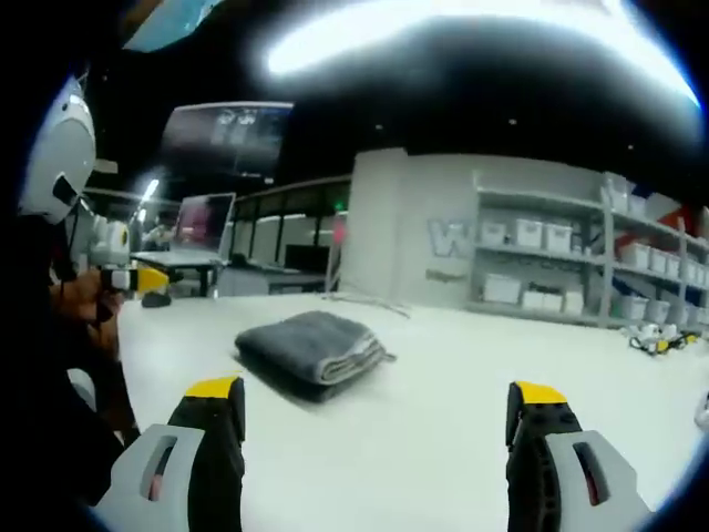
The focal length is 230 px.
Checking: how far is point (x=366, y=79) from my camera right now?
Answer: 202.8 cm
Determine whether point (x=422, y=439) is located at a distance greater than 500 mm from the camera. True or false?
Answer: false
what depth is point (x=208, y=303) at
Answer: 62.7 cm
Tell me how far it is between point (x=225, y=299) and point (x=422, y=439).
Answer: 77.6 cm
